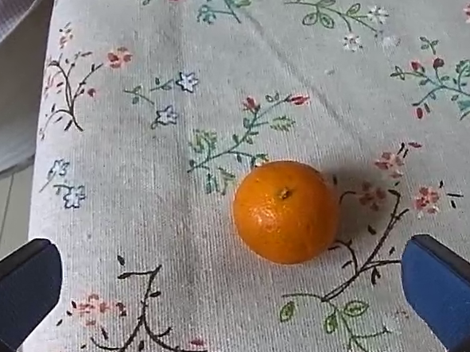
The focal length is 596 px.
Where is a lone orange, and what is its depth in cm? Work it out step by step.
Position in the image: (285, 212)
Edges: (230, 213), (339, 213)
Apparent span = 339 − 230 = 109 px
Real span ≈ 3.4 cm
Distance from the camera = focal length × real span ÷ apparent span = 596 × 3.4 ÷ 109 = 18.6 cm
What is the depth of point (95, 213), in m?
0.200
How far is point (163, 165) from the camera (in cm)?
21.3
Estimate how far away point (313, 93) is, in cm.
23.2
